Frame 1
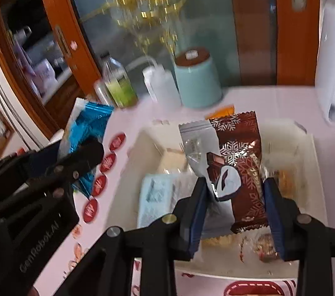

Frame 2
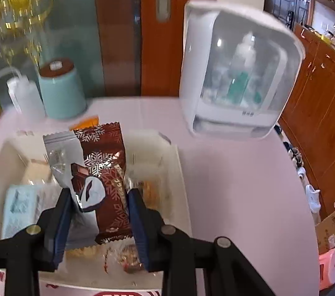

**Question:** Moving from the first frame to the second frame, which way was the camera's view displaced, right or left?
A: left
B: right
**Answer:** B

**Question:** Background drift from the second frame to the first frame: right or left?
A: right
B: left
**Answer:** A

